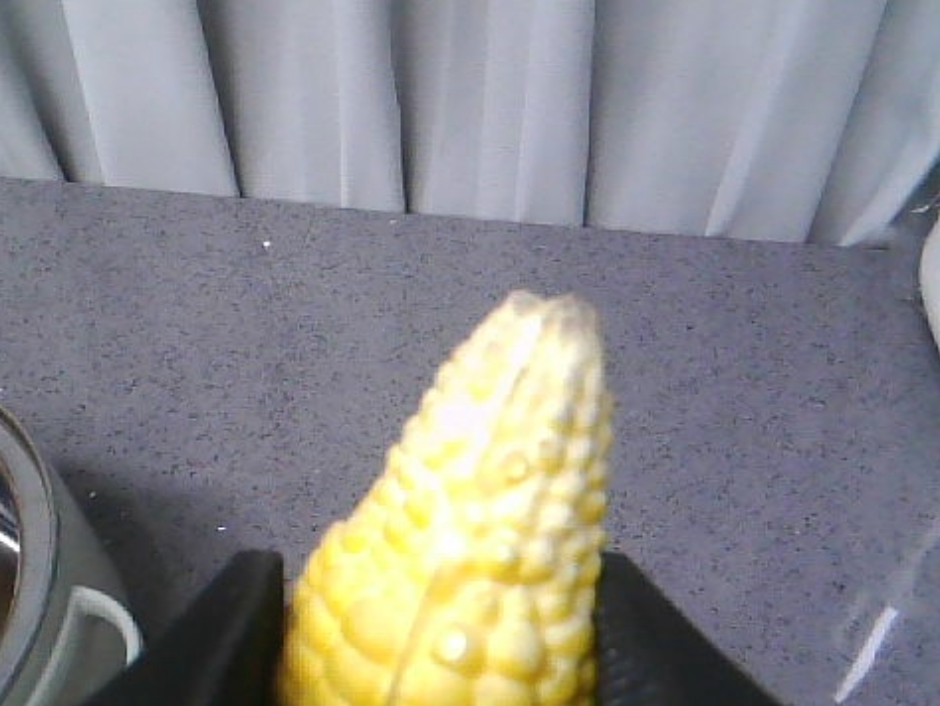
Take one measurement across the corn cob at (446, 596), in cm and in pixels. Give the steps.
Actual span: about 3.2 cm
Endpoints: (304, 574), (590, 620)
Apparent span = sqrt((590 - 304)^2 + (620 - 574)^2) = 290 px
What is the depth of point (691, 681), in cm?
8.8
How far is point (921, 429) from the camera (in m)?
0.577
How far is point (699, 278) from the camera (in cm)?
66.3
